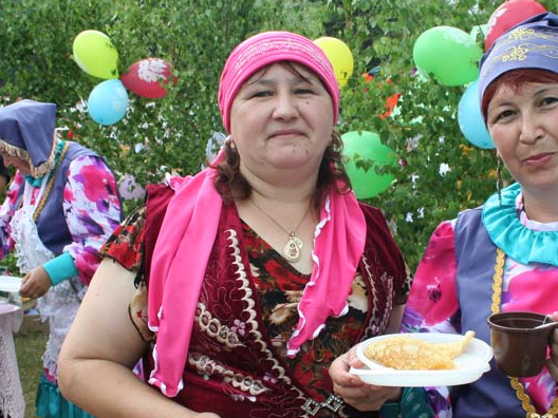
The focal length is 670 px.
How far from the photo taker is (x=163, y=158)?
257 inches

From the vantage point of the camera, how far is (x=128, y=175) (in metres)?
6.68

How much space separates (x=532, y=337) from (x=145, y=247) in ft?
3.38

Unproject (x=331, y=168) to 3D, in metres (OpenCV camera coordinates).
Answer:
(0.16, -0.12, 2.01)

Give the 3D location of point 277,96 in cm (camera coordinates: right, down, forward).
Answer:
(0, -29, 178)

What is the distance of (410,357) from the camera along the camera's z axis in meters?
1.42

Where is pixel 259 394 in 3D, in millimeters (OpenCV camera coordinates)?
(-48, 472, 1702)

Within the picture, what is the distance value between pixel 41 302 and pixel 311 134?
9.20 feet

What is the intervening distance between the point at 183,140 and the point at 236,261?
4.60 meters

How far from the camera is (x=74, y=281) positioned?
13.1 ft

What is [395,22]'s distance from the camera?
359cm

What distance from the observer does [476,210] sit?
177 centimetres

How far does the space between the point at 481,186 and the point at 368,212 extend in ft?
4.67

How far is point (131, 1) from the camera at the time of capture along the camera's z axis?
715 cm

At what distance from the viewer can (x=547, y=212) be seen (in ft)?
5.26

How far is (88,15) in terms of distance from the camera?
342 inches

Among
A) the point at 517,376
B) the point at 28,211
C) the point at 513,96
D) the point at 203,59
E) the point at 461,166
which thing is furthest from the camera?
the point at 203,59

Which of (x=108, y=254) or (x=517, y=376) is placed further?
(x=108, y=254)

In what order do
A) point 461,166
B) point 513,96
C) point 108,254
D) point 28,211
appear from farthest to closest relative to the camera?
point 28,211 > point 461,166 > point 108,254 > point 513,96

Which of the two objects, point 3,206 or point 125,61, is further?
point 125,61

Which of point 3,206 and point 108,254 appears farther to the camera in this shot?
point 3,206

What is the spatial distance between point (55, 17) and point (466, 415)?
823 centimetres

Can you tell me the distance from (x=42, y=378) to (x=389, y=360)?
11.0ft
